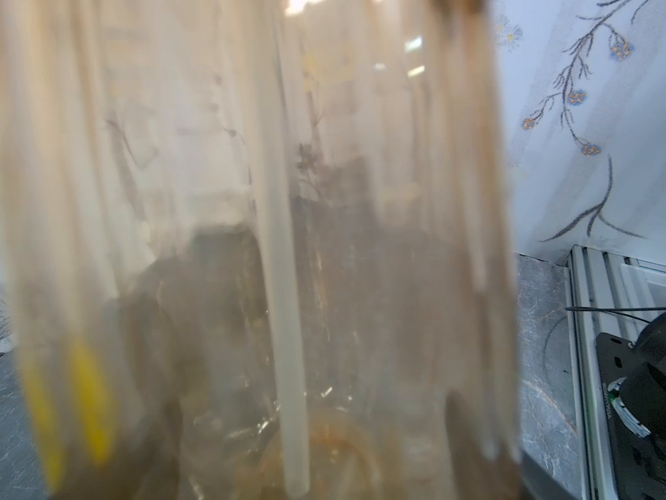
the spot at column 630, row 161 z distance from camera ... 479 millimeters
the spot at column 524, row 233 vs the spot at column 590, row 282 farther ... The spot at column 524, row 233
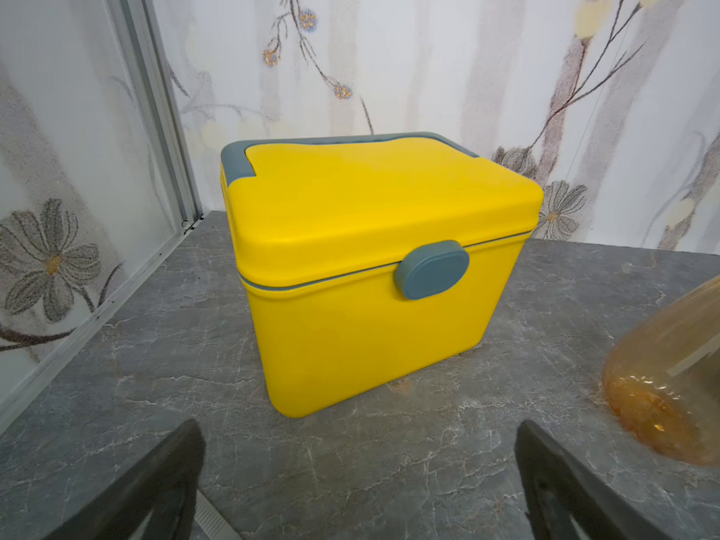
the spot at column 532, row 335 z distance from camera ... 301 millimeters
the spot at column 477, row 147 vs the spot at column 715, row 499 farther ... The spot at column 477, row 147
